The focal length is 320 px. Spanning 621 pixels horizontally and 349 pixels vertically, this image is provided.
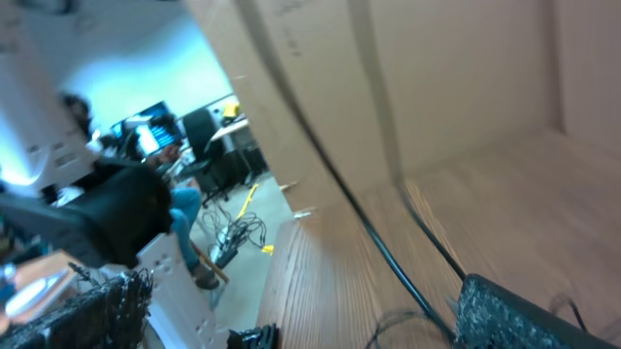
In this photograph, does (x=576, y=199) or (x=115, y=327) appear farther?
(x=576, y=199)

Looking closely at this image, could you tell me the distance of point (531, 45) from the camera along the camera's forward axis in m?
0.769

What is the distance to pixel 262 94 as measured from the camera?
827mm

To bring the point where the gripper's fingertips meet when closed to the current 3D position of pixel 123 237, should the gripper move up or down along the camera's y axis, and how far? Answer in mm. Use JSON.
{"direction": "down", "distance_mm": 24}

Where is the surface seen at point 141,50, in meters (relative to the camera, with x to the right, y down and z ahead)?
(-1.906, -1.394, 3.573)

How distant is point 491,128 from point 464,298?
36.43 inches

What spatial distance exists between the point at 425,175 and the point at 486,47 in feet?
1.165

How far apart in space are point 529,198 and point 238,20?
74.6 cm

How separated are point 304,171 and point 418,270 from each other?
1.464ft

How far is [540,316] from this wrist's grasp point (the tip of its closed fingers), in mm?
57

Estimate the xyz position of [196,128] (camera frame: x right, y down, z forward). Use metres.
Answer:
(-1.238, -0.492, 3.495)

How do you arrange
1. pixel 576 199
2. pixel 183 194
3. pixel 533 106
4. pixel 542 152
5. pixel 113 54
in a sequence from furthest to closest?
pixel 113 54 > pixel 183 194 > pixel 533 106 > pixel 542 152 > pixel 576 199

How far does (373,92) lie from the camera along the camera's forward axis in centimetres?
82.5

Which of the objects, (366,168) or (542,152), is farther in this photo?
(366,168)

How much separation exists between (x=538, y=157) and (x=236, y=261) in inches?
87.03

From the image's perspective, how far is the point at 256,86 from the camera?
81.7 centimetres

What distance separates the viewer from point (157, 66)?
3.638m

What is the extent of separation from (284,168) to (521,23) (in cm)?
69.8

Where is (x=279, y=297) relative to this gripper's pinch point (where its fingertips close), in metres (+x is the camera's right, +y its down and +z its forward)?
(-0.061, 0.237, 0.591)

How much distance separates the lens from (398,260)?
24.93 inches

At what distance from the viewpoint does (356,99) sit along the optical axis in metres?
0.833

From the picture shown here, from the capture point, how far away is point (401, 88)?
0.823m

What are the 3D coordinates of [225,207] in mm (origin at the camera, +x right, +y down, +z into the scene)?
(-885, 380, 3390)

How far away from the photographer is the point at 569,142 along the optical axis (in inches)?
28.90

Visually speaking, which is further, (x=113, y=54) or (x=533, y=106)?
(x=113, y=54)

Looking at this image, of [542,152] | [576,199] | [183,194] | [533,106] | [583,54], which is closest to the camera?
[576,199]

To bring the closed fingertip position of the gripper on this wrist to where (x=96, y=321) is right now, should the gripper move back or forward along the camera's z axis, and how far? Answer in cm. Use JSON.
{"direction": "back", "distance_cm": 2.1}
